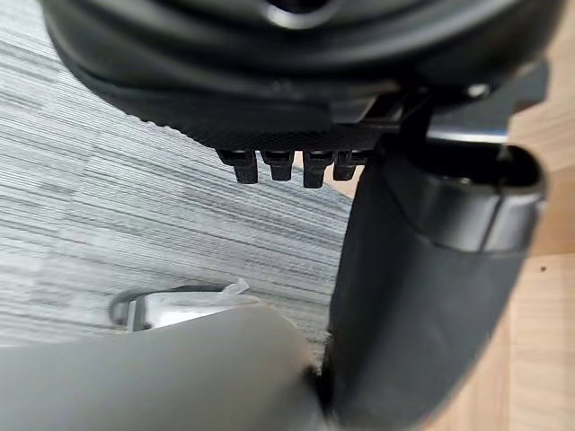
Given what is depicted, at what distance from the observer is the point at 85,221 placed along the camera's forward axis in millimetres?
426

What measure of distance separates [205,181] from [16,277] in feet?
1.014

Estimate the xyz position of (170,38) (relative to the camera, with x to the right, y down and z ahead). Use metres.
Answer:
(-0.021, -0.030, 0.043)

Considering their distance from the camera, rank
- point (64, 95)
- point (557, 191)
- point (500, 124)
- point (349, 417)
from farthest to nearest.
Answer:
point (64, 95) > point (557, 191) > point (349, 417) > point (500, 124)

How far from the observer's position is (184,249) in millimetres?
478

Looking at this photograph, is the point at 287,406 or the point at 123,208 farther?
the point at 123,208

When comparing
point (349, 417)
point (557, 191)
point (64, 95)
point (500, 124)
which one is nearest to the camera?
point (500, 124)

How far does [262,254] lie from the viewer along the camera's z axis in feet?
1.735

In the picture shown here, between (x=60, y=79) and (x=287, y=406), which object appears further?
(x=60, y=79)

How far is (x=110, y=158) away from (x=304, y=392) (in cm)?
52.3

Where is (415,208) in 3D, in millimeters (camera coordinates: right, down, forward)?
(19, -3, 44)

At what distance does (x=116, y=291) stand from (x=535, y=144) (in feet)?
1.992

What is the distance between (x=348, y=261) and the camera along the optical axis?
60 millimetres

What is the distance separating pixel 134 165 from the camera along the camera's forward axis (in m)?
0.471

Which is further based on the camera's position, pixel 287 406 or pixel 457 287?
pixel 287 406

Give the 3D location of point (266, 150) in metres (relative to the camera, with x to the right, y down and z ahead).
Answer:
(-0.010, -0.023, 0.080)

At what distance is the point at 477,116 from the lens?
1.81 inches

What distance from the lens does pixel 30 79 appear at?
42.0cm

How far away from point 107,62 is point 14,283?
512 millimetres

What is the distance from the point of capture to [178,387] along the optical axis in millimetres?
69

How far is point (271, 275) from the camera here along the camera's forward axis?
0.528 metres

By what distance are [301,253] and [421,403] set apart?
50.1 centimetres

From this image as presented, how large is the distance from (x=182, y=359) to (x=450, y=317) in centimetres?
6.9
